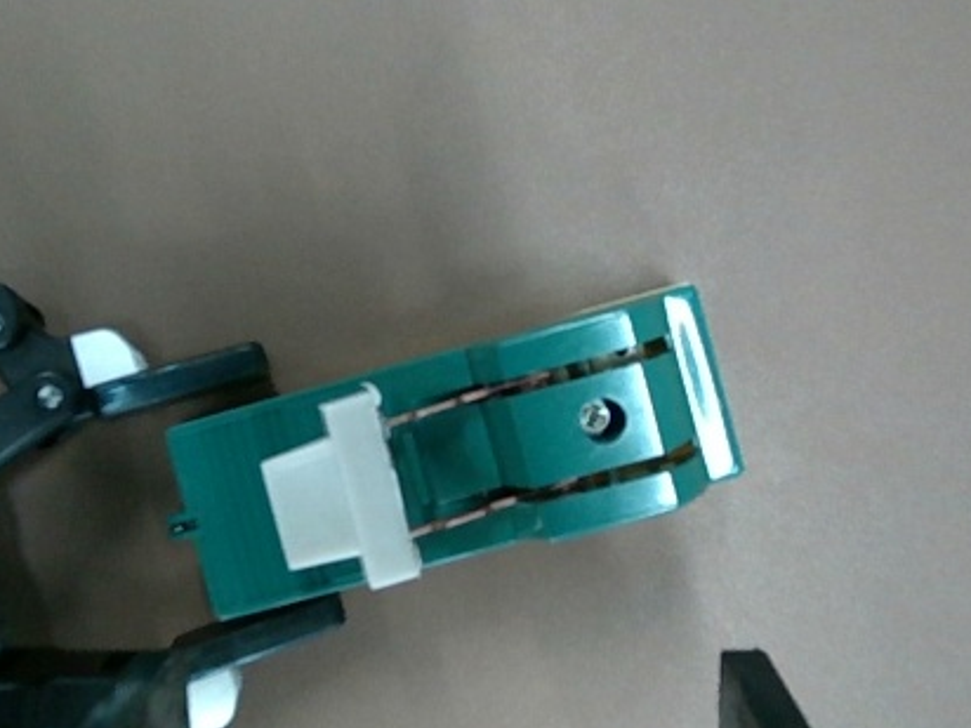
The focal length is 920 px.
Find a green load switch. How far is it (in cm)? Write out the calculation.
Location: (588, 422)
Edges: (178, 535), (719, 385)
Size in pixels = √((719 - 178)² + (535 - 385)²) = 561 px
True size ≈ 12.1 cm
Distance = focal length · true size / size in pixels = 920 · 12.1 / 561 = 19.8 cm
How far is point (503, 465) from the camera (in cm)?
18.8
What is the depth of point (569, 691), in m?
0.226
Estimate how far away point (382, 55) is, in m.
0.225
